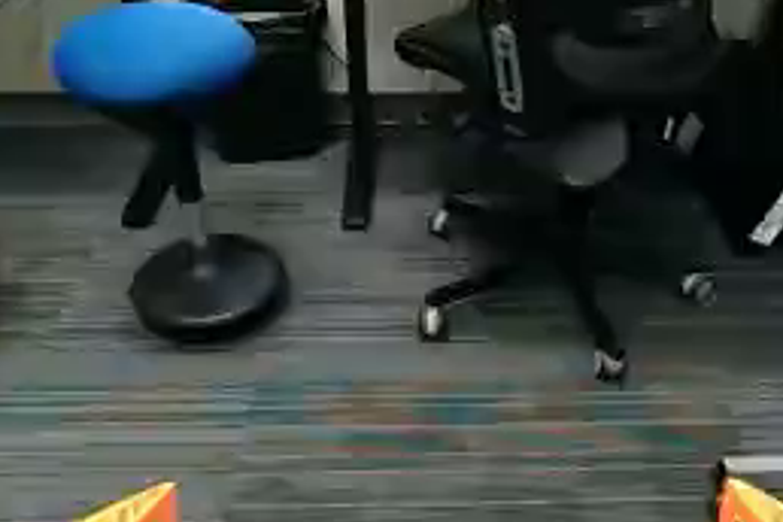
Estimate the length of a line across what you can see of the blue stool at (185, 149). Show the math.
Physical span ≈ 60.1 cm
Opposite edges: (136, 3), (246, 328)
Span in pixels = √((246 - 136)² + (328 - 3)²) = 343 px
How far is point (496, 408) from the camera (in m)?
1.352
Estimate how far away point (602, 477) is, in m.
1.232
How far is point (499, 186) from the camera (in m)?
1.853
